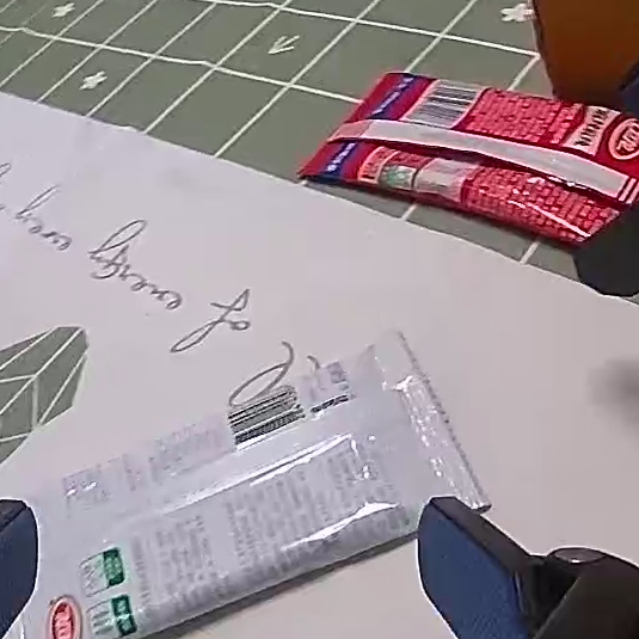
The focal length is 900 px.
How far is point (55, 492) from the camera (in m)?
0.260
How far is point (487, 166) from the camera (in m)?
0.279
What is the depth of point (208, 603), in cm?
22.2
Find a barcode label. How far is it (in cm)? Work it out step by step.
Location: (271, 410)
Edges: (231, 428), (299, 399)
Apparent span = sqrt((299 - 231)^2 + (428 - 399)^2) = 74 px
Real span: about 2.1 cm
Distance = focal length * real span / apparent span = 900 * 2.1 / 74 = 25.5 cm
